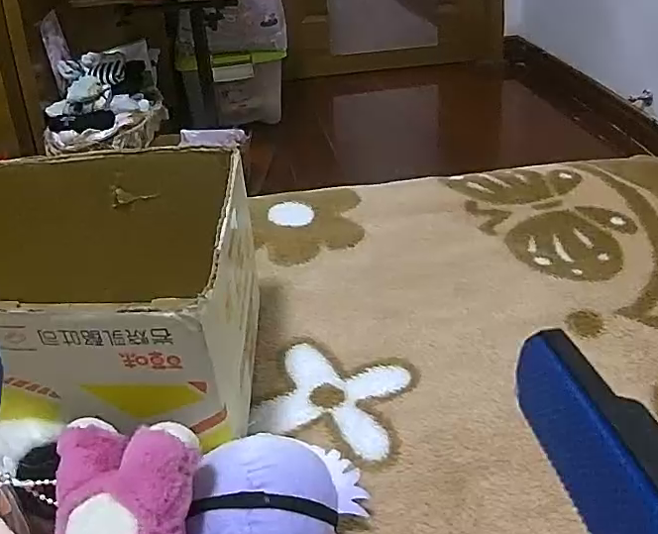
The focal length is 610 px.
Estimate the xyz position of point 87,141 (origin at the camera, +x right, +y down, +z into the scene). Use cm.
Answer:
(-51.4, -26.0, 121.5)

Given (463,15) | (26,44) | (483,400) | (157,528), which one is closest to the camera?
(157,528)

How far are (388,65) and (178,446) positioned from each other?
2024mm

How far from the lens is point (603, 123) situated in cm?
160.9

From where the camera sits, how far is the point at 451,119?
175.1 cm

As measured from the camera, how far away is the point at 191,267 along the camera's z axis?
1.246 feet

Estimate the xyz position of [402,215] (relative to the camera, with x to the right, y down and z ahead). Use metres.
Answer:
(0.056, -0.038, 0.459)

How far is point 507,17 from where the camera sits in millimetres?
2004

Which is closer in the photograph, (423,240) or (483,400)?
(483,400)

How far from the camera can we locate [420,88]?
1958mm

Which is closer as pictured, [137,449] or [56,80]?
[137,449]

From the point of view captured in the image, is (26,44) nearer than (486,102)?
Yes

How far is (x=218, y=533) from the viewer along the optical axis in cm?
21.7

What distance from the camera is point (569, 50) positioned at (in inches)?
68.45

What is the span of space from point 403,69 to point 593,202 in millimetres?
1762

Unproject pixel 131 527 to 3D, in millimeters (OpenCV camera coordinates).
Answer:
(-66, 94, 194)

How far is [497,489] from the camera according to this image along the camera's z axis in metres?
0.265

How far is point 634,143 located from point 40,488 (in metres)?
1.635

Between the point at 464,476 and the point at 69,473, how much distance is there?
0.172m

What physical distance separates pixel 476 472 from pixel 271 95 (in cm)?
146.8

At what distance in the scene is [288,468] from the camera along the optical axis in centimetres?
23.9

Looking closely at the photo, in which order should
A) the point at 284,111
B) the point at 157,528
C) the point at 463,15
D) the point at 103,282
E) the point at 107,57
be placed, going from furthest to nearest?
1. the point at 463,15
2. the point at 284,111
3. the point at 107,57
4. the point at 103,282
5. the point at 157,528

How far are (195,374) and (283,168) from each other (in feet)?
4.275
